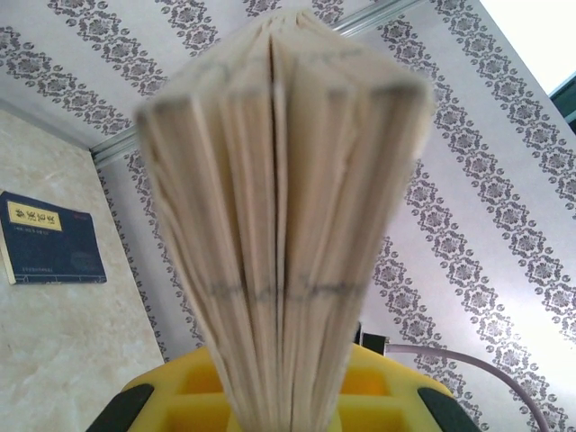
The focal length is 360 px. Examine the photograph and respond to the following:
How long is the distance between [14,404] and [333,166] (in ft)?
1.587

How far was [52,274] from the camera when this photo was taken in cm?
49.9

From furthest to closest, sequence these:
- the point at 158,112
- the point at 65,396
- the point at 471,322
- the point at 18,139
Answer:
the point at 471,322 > the point at 18,139 > the point at 65,396 > the point at 158,112

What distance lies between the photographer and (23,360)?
40.8 cm

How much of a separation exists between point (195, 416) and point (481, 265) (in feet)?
2.514

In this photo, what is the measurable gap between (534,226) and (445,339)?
289 mm

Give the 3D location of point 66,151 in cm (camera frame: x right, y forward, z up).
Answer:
(-42.7, 69.3, 13.3)

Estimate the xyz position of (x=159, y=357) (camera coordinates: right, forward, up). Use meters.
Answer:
(-0.235, 0.675, -0.266)

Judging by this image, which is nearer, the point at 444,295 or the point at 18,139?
the point at 18,139

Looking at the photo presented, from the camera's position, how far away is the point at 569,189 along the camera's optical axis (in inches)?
27.81

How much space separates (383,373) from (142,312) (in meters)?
0.699

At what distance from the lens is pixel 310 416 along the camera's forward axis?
63 mm

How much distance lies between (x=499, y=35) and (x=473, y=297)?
0.576 metres

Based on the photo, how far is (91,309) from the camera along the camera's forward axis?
55.6 centimetres

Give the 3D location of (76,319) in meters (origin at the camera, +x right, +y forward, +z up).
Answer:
(-0.302, 0.517, -0.147)

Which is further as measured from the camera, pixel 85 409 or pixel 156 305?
pixel 156 305

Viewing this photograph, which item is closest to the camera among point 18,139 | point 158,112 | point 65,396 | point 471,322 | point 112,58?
point 158,112

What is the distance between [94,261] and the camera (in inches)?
23.87

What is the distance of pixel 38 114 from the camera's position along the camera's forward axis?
659 millimetres

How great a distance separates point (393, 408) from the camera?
66 mm

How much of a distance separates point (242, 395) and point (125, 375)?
59.6 centimetres

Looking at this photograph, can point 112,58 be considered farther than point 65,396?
Yes

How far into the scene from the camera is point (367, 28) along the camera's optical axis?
2.684 feet
